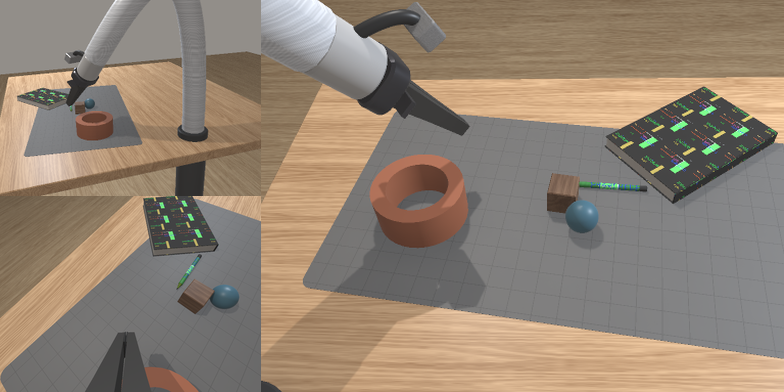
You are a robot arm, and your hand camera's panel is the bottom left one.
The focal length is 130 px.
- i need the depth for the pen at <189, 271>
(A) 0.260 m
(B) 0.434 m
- A
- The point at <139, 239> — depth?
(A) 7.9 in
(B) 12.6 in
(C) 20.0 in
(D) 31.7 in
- B
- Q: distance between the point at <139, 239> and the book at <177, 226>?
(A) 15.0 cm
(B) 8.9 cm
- B
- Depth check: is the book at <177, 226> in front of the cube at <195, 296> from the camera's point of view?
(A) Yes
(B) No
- B
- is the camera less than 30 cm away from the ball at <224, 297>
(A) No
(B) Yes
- B
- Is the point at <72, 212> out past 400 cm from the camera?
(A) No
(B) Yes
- A
